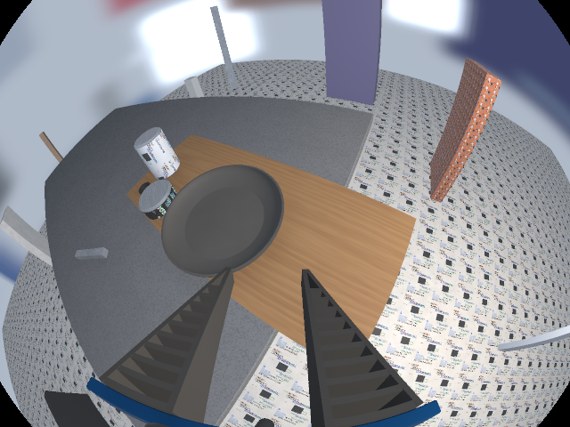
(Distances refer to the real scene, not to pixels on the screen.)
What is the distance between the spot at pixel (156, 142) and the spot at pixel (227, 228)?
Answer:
25.0 cm.
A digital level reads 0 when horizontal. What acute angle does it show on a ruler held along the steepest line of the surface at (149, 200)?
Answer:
0°.
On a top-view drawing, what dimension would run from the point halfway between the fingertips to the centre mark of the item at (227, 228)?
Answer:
18.4 cm.
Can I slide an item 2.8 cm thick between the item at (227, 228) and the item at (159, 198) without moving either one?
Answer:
No.
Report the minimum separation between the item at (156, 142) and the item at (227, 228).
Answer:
10.0 cm.
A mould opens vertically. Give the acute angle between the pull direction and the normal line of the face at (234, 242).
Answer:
0°.
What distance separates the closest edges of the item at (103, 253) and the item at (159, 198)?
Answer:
12.9 cm.
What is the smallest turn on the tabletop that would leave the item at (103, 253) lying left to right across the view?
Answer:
6°.
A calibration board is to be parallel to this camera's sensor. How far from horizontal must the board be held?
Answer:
35°.
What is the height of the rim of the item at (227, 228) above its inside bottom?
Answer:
2.4 cm.
